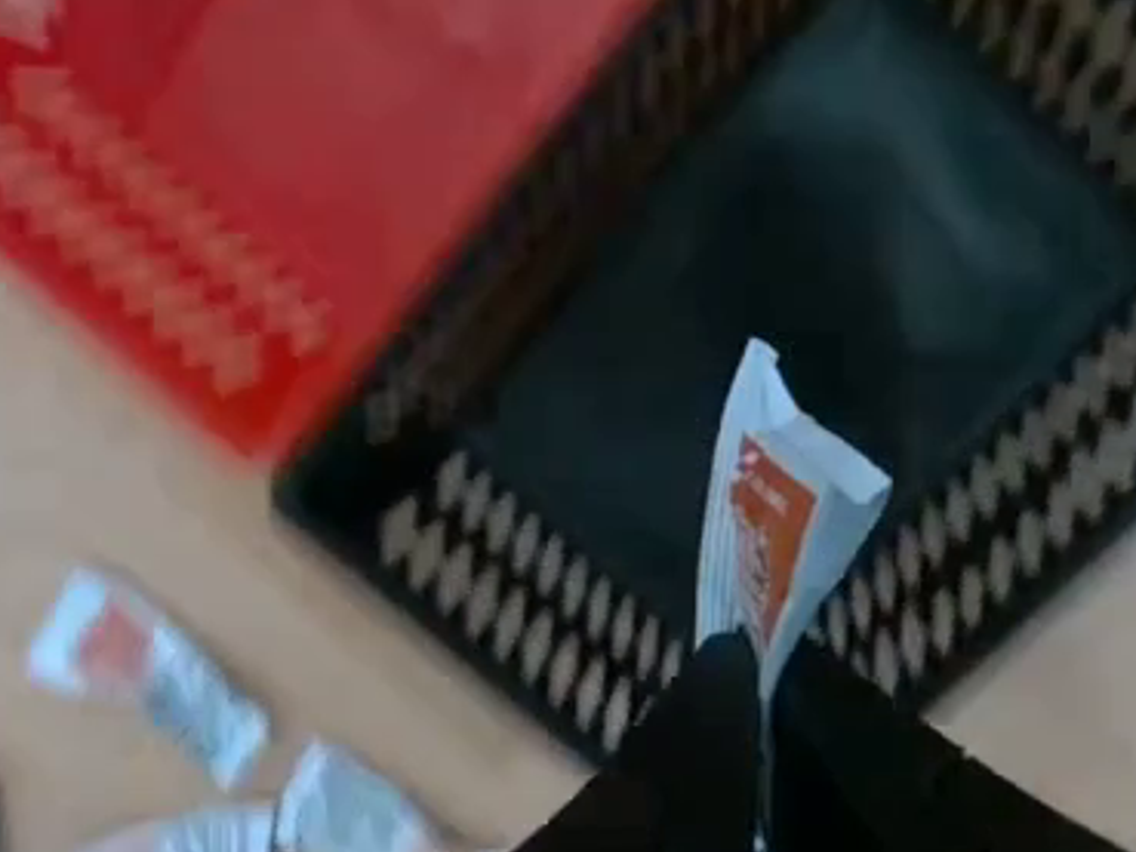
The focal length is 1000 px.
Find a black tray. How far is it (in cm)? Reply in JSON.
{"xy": [925, 164], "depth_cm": 19.1}
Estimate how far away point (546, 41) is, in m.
0.193
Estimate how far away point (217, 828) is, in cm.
26.0
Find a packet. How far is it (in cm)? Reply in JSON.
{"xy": [109, 650], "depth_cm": 25.0}
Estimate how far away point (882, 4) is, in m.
0.185
